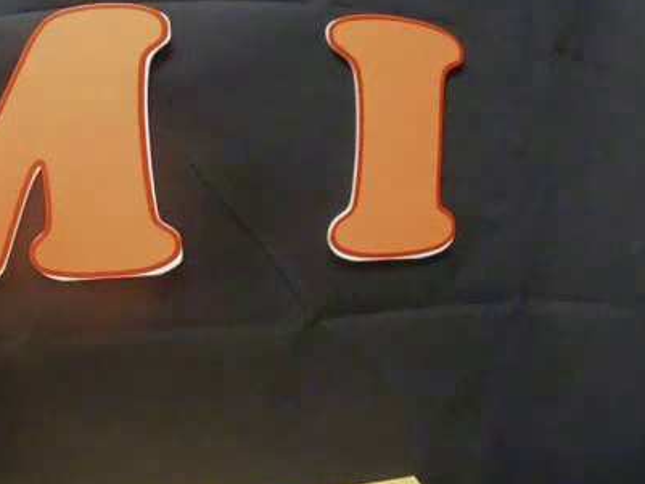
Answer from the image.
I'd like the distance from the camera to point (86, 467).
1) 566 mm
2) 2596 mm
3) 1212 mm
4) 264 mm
1
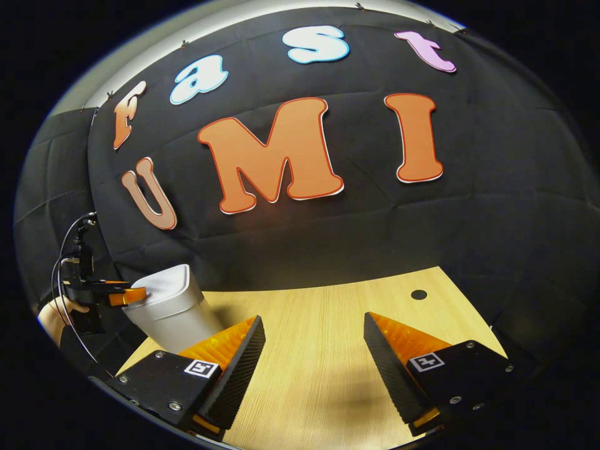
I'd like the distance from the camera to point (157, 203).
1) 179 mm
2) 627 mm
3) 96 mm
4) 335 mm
2
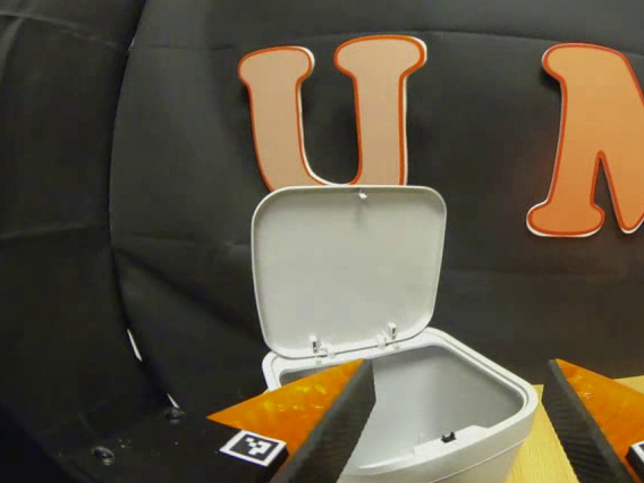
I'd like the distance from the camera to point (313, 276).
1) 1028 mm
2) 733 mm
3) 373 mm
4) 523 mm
3
